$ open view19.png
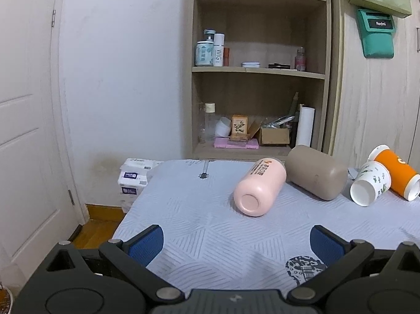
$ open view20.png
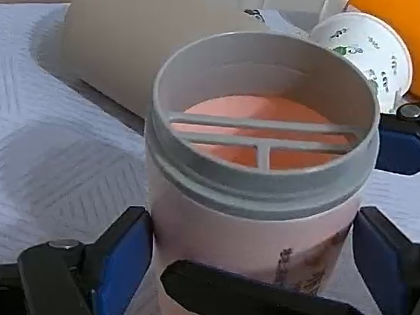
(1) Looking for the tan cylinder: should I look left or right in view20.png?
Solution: left
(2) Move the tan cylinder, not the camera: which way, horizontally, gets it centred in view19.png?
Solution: left
